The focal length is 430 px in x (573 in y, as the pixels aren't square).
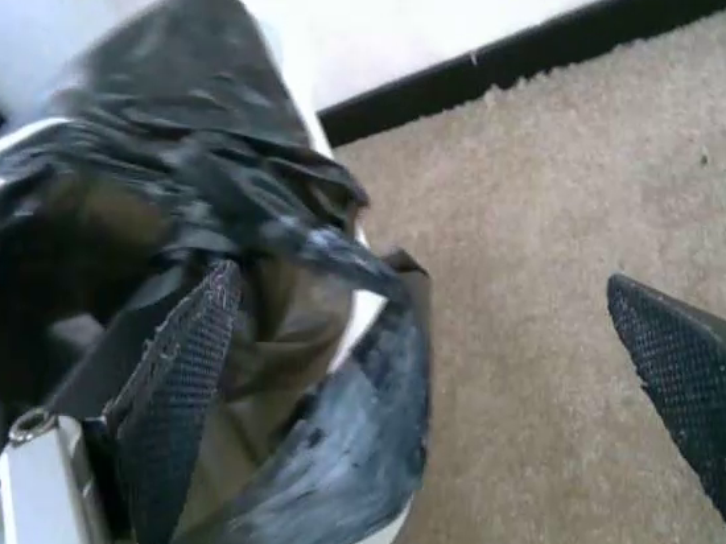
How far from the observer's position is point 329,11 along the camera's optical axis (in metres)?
0.547

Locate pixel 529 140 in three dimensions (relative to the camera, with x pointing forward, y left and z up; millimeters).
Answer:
(502, -196, 116)

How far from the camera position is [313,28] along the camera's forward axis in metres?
0.564

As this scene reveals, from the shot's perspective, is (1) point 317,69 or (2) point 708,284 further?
(1) point 317,69

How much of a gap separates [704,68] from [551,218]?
20.4 centimetres

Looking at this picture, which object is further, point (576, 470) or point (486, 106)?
point (486, 106)

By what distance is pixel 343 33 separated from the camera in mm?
562

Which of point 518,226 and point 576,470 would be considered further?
point 518,226

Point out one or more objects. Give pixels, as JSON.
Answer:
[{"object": "bag", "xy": [213, 215]}]

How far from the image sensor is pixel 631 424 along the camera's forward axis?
0.316m

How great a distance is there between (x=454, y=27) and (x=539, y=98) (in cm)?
12.4

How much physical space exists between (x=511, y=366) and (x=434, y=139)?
28.2 centimetres

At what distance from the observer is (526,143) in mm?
503

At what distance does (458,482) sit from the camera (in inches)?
13.53

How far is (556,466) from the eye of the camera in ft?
1.052

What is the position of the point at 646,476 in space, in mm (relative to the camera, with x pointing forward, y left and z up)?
(295, -197, -106)

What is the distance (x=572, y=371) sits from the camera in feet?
1.162

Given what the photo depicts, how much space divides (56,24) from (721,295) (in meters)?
0.834
